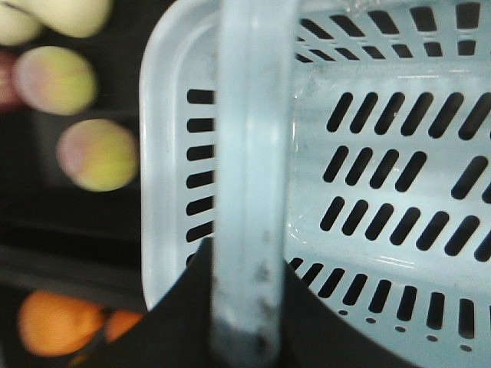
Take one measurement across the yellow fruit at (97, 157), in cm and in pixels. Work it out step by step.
Real size ≈ 7.7 cm
Opposite edges: (97, 119), (97, 191)
Apparent size = 191 - 119 = 72 px
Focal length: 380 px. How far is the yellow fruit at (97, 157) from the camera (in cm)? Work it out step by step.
Distance = focal length × real size / apparent size = 380 × 7.7 / 72 = 40.6 cm
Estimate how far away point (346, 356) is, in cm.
6.3
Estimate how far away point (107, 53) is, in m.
0.428
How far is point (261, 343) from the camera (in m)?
0.075
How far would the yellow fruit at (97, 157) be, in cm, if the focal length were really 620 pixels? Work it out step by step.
Distance = focal length × real size / apparent size = 620 × 7.7 / 72 = 66.3 cm
